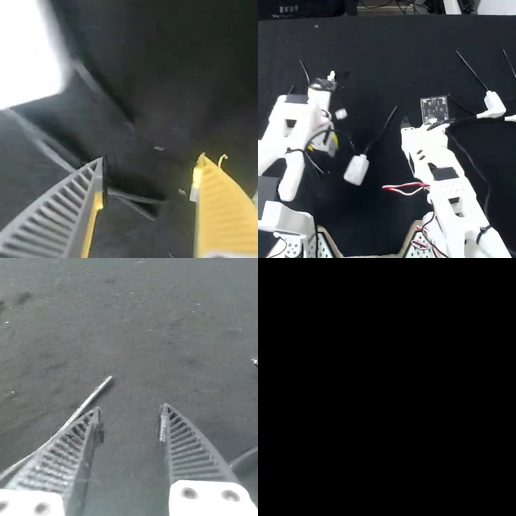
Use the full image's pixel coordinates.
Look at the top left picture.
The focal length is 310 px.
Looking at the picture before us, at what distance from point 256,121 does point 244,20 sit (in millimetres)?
45

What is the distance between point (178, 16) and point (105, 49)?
0.031 m

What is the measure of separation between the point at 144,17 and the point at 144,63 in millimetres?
18

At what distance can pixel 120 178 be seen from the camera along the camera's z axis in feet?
0.500

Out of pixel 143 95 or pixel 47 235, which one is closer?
pixel 47 235

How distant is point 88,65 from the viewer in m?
0.127

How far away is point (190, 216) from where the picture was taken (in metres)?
0.163

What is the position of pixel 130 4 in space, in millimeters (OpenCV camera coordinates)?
(1, -47, 116)

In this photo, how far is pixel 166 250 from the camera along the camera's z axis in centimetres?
17.5

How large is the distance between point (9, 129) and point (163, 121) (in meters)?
0.068

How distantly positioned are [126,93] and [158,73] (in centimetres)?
1.6

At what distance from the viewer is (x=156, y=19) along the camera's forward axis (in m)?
0.118

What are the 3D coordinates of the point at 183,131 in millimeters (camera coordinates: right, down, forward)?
(25, 1, 140)

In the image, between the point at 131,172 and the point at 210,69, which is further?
the point at 131,172

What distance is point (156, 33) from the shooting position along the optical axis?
121mm

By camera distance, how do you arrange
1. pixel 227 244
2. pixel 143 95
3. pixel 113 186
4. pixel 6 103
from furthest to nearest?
pixel 113 186 → pixel 143 95 → pixel 6 103 → pixel 227 244

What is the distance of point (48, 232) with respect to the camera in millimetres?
90

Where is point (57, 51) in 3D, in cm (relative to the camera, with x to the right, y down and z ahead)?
(-2.6, -2.8, 11.5)

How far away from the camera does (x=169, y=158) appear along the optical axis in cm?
14.7

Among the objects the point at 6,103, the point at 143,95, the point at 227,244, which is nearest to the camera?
the point at 227,244

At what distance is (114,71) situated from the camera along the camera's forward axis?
128 mm

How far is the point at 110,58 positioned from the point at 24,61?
0.036 metres
